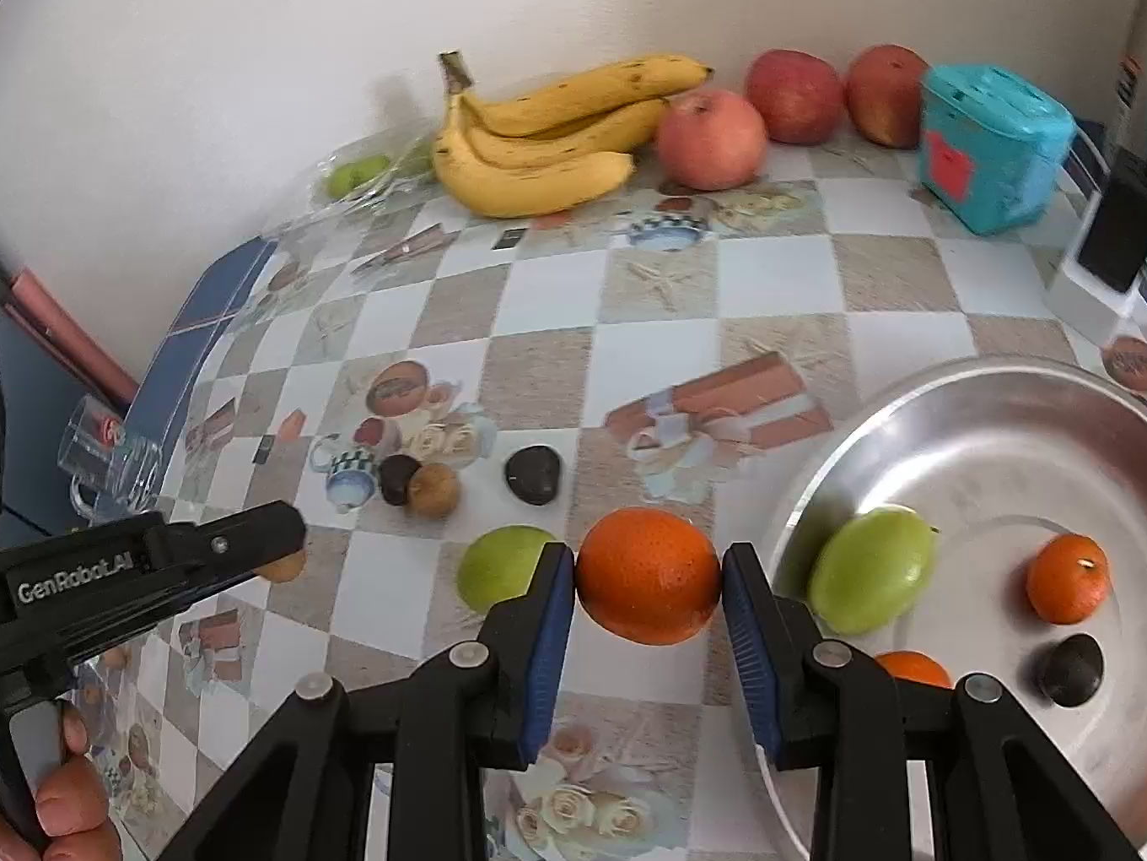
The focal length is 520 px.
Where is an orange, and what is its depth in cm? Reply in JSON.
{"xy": [648, 576], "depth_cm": 11.3}
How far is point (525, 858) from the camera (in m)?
0.156
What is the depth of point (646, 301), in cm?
27.9
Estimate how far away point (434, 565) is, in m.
0.234
